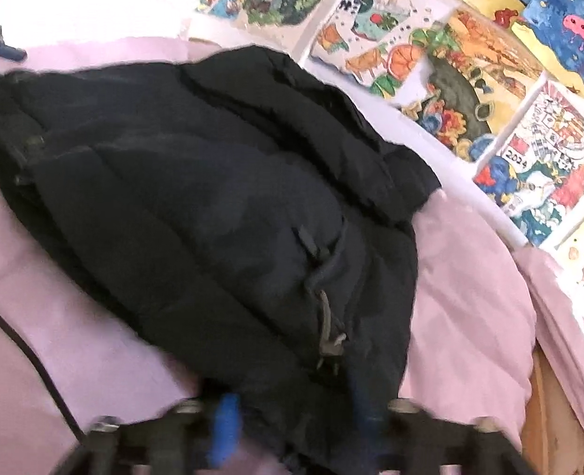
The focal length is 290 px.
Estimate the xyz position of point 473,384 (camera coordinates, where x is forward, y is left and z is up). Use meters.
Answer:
(0.194, -0.162, -0.124)

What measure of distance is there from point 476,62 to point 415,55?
0.15m

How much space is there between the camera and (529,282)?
0.40m

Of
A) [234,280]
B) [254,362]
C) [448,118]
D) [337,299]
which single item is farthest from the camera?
[448,118]

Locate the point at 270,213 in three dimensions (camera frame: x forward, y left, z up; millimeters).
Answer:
(164, 12, 14)

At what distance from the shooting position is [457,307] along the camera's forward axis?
0.28m

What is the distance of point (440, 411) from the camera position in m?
0.17

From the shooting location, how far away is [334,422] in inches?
3.76

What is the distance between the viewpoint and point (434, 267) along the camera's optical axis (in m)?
0.33

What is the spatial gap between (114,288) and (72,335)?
0.126ft

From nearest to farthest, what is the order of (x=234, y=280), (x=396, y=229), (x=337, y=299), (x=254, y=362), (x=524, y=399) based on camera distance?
(x=254, y=362) → (x=234, y=280) → (x=337, y=299) → (x=524, y=399) → (x=396, y=229)

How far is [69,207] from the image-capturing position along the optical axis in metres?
0.10

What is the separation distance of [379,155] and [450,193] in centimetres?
34.1

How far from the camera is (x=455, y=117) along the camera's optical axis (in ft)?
1.90

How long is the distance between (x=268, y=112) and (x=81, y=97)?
257 mm

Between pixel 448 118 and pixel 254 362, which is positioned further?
pixel 448 118

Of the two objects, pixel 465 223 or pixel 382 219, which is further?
pixel 465 223

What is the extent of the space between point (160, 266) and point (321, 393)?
0.09 m

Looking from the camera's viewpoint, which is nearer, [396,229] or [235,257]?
[235,257]

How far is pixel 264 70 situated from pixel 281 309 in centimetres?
52.1

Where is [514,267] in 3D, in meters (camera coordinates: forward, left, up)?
(0.380, -0.375, -0.037)

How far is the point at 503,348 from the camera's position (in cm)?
23.8

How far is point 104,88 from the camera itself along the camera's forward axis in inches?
7.79
